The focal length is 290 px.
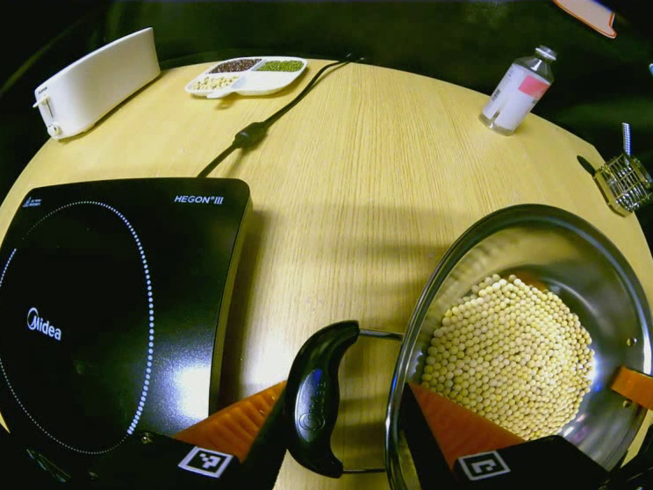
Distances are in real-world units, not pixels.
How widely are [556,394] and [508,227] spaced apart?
161mm

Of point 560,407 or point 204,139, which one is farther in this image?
point 204,139

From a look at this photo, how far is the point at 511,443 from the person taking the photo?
0.190ft

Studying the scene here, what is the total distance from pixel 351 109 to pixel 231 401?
13.58 inches

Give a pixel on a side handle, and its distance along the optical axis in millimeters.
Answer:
(317,396), 99 millimeters

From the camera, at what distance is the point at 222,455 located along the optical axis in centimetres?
5.9

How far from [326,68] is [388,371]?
460mm

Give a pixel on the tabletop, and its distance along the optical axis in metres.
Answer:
(352, 172), 0.241 metres

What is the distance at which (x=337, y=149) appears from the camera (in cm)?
25.6

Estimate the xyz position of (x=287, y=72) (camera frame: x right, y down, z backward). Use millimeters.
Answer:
(-61, -278, -325)

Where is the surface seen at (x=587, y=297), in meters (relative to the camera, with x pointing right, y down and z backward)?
(0.223, 0.044, -0.159)

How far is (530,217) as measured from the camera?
136 millimetres

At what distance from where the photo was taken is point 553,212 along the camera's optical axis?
0.138 meters

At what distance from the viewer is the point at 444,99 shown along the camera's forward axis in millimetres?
351

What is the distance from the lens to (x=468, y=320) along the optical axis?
165 mm

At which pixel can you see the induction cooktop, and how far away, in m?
(115,304), 0.119 m

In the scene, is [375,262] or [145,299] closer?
[145,299]

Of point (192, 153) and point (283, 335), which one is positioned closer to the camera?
point (283, 335)

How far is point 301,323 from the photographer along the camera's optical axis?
169 millimetres

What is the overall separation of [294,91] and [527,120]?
0.409 m
